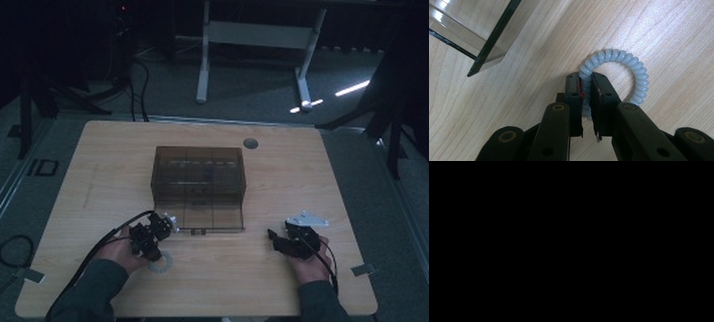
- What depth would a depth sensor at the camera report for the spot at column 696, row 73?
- Roughly 4.3 inches
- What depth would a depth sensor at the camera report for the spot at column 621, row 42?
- Roughly 4.1 inches
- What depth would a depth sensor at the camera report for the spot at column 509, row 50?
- Roughly 4.1 inches
